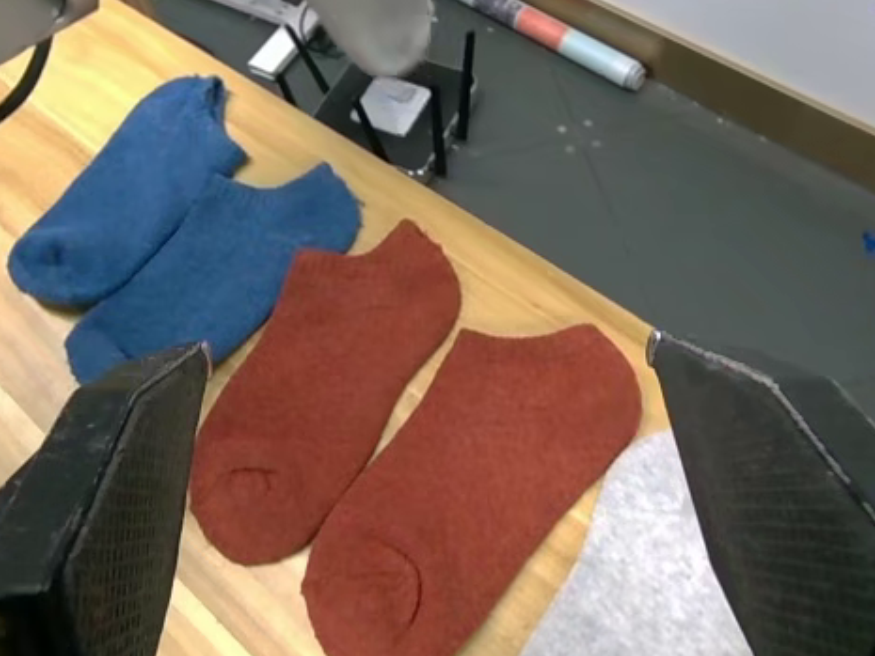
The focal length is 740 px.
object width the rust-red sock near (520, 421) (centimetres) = 8
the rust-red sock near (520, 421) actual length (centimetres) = 20
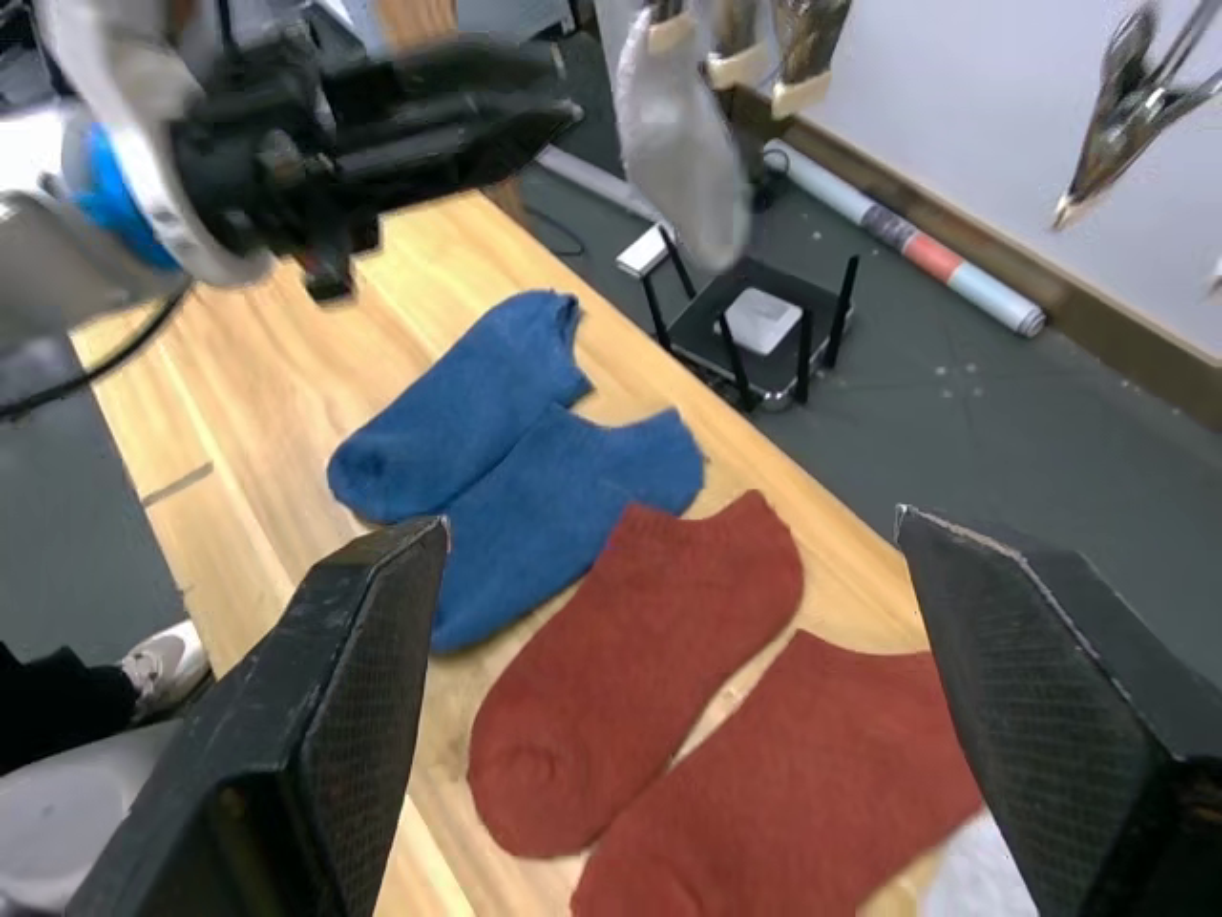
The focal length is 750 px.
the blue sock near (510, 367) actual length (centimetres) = 17
